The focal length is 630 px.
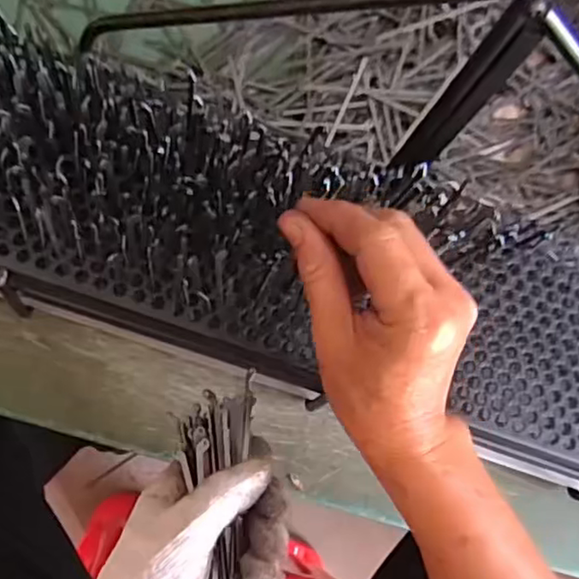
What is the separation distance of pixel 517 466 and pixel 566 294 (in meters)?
0.129

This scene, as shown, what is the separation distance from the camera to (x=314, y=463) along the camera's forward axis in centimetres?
44.7

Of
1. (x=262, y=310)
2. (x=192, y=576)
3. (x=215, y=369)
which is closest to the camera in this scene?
(x=192, y=576)

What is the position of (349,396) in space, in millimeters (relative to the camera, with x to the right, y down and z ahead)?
(27, 52, 290)

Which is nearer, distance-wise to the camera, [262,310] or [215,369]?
[262,310]

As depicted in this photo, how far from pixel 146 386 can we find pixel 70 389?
0.176ft

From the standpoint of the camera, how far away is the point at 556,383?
1.358 ft

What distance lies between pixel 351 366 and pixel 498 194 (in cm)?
32.5

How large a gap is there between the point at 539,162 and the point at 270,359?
1.037 feet

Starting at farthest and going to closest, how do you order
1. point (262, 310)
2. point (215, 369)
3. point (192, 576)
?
point (215, 369) > point (262, 310) > point (192, 576)

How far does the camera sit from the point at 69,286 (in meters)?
0.372

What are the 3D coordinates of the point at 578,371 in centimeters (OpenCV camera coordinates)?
(18.3, 5.9, 42.3)

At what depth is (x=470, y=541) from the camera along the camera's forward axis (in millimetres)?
284

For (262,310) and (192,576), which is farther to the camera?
(262,310)

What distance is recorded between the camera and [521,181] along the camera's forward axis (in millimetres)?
568

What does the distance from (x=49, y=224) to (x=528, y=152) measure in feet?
1.299

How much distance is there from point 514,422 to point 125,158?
281 millimetres

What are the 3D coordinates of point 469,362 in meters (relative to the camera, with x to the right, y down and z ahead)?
(0.112, 0.051, 0.409)

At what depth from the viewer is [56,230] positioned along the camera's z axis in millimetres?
372

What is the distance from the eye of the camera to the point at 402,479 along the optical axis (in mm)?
296

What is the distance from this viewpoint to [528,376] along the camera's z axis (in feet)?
1.348

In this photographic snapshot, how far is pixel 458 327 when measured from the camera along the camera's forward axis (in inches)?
10.86
